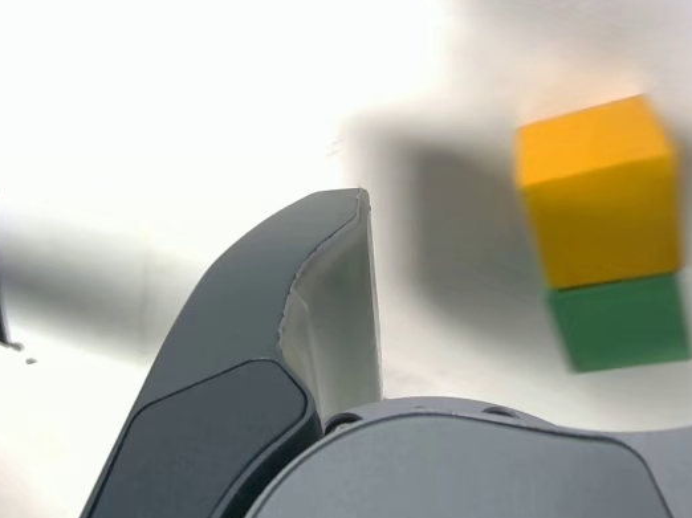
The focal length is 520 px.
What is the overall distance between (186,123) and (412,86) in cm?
9.3

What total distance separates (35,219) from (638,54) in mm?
277

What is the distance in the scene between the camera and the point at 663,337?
0.529 feet

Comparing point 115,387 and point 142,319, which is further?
point 115,387

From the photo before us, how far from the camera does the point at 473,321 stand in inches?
9.22

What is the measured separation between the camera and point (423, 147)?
187mm

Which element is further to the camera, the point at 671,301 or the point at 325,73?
the point at 325,73

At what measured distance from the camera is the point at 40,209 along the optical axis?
262mm

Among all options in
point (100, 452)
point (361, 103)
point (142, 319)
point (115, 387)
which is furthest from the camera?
point (100, 452)

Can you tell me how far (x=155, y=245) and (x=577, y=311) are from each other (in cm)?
19.3

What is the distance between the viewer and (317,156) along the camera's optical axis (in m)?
0.201

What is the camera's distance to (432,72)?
170 mm

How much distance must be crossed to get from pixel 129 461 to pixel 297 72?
0.148m

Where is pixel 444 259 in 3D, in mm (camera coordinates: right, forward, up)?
(42, 217, 0)

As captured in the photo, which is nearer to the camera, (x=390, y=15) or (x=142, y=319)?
(x=390, y=15)

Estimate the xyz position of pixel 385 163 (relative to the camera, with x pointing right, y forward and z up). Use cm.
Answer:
(1.5, 19.6, 3.6)

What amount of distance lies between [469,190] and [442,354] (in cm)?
9.4

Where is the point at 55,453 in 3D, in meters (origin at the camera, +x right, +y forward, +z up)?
(-0.244, 0.445, -0.164)

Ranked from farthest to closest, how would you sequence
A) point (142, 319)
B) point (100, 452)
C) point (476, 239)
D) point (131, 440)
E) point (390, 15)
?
1. point (100, 452)
2. point (142, 319)
3. point (476, 239)
4. point (390, 15)
5. point (131, 440)

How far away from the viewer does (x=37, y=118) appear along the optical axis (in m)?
0.226

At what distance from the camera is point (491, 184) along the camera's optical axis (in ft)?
0.622

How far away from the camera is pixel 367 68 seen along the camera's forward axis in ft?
0.573

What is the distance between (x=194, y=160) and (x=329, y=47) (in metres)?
0.080
